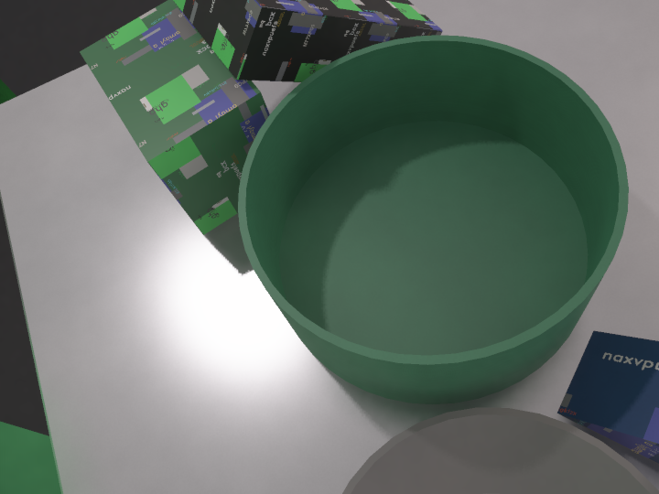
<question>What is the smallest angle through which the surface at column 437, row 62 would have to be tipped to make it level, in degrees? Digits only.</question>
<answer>90</answer>
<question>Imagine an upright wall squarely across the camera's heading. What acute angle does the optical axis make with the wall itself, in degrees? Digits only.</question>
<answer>28</answer>
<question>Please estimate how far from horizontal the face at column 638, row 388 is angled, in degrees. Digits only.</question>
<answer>38</answer>
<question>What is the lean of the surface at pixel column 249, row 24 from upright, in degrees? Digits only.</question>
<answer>39</answer>
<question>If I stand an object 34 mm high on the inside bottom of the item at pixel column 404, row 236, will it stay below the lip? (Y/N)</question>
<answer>Y</answer>
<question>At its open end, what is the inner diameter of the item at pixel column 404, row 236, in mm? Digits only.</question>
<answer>153</answer>
